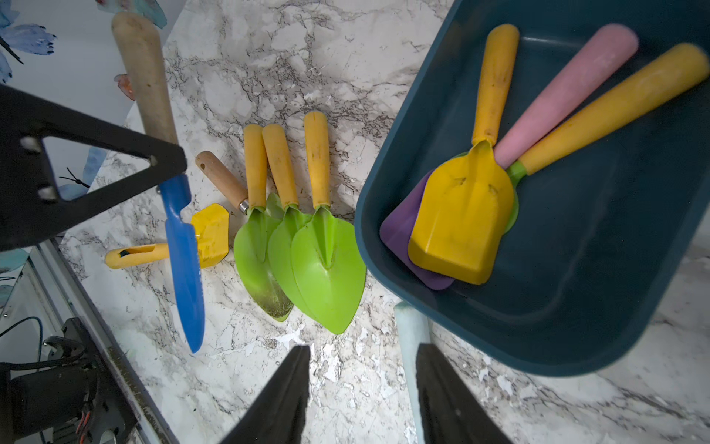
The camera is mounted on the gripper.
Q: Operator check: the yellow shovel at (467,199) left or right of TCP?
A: right
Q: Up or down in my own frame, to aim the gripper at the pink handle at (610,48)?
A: up
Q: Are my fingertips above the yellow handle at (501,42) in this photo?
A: no
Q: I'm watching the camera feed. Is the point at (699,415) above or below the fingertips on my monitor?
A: below
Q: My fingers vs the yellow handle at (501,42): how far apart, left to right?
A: 4.5 in right
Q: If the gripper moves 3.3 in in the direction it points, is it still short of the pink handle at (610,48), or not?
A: yes
